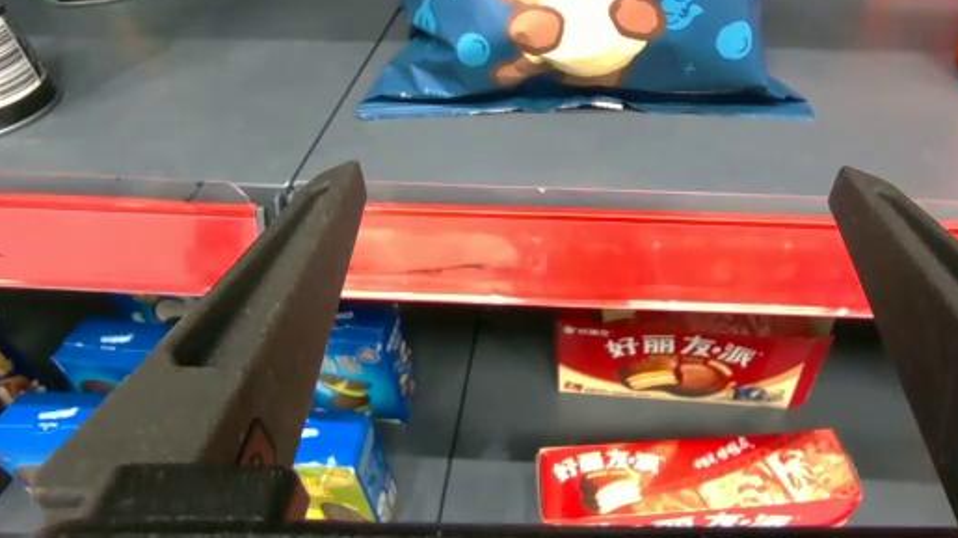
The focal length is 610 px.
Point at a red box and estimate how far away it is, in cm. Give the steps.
Location: (745, 481)
Edge pixels: (538, 478), (858, 478)
Apparent span = 858 − 538 = 320 px
Real span ≈ 25.2 cm
Depth = focal length × real span / apparent span = 610 × 25.2 / 320 = 48.0 cm
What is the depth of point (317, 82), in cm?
32.2
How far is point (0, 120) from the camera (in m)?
0.280
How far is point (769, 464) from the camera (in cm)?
47.9
